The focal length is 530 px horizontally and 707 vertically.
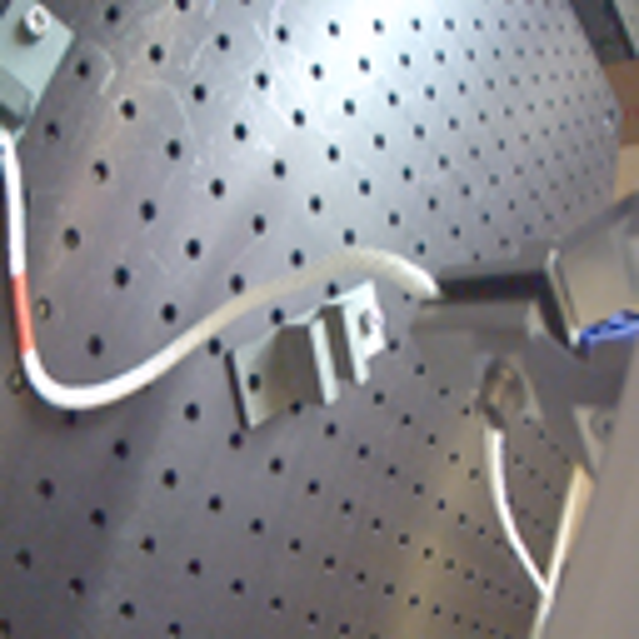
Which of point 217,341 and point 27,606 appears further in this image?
point 217,341

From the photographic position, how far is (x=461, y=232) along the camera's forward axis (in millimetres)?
334

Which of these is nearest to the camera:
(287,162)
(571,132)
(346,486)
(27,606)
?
(27,606)

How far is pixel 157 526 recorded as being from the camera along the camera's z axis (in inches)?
8.55

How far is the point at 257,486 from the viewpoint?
0.810ft

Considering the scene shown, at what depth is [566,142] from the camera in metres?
0.423

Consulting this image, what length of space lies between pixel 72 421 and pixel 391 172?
19.8 cm

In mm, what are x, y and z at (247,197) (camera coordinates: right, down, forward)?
(-36, -45, 243)

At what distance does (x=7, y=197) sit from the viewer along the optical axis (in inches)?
7.05

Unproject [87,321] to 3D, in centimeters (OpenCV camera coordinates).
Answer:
(-9.7, 0.0, 20.0)

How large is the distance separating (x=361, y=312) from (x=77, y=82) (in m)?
0.166

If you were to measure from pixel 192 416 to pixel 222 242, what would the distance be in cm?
6.4

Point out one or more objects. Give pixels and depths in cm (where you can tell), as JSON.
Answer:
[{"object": "fixture", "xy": [307, 366], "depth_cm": 23.9}, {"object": "cable", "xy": [177, 356]}]

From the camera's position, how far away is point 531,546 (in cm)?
39.3

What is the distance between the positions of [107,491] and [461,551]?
238 millimetres

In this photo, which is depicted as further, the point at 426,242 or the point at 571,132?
the point at 571,132

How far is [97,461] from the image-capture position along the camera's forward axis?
0.202 m

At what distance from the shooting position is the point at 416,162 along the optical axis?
30.9 cm
